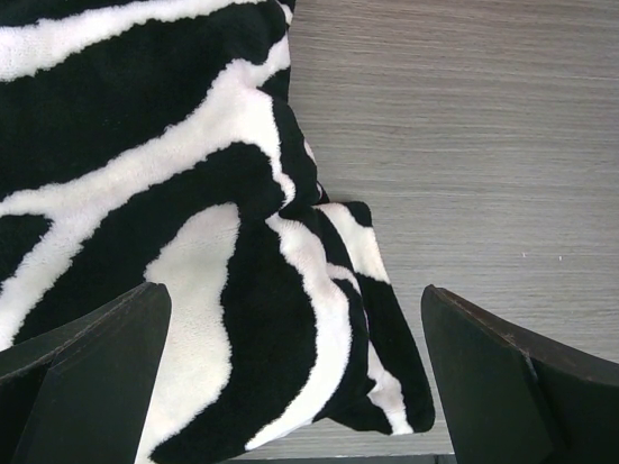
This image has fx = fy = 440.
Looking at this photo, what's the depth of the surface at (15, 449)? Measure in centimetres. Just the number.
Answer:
6.8
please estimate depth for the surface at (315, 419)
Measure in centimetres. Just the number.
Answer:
29.6
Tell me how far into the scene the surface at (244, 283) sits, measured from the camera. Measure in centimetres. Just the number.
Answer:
22.1
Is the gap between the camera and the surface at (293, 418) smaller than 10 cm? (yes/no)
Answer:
no
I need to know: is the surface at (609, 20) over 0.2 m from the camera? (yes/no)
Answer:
yes
